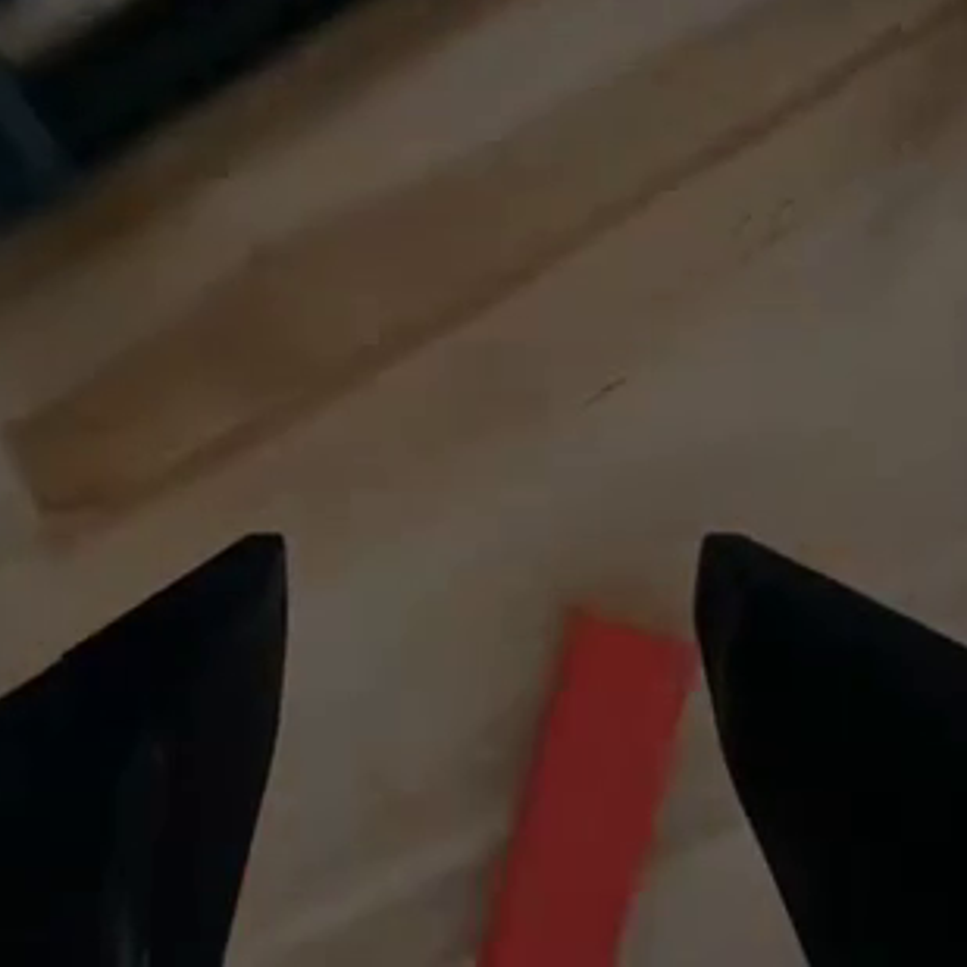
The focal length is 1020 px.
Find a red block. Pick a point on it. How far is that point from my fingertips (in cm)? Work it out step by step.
Where the fingertips would meet: pixel (502, 590), depth: about 11.0 cm
Red block: pixel (593, 777), depth: about 19.8 cm
Forward = object depth - fingertip depth = 19.8 - 11.0 = 8.8 cm
Right of the fingertips: about 2.6 cm
Down from the fingertips: about 5.2 cm
Distance = sqrt(forward^2 + right^2 + down^2) = sqrt(8.8^2 + 2.6^2 + 5.2^2) = 10.5 cm
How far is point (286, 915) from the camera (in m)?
0.215
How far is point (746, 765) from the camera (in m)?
0.096
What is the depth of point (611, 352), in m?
0.210
